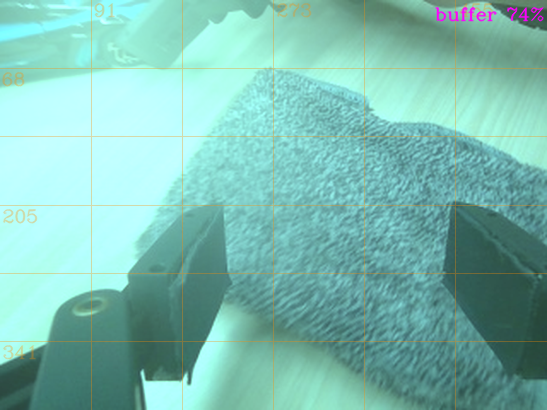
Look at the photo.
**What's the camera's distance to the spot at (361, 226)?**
About 152 mm.

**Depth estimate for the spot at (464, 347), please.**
128 mm.

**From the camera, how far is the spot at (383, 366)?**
That's 129 mm.

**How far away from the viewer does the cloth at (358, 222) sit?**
Depth: 153 mm.

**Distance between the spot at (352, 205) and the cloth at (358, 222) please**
Around 8 mm, point to point.

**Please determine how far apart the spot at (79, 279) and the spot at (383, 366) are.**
Looks like 115 mm.

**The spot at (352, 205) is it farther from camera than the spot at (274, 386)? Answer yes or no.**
yes

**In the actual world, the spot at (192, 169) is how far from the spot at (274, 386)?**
approx 93 mm

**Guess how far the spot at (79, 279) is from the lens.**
Looks like 142 mm.

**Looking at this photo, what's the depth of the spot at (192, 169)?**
Its depth is about 165 mm.

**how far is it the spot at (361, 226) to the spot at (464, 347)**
My estimate is 58 mm.

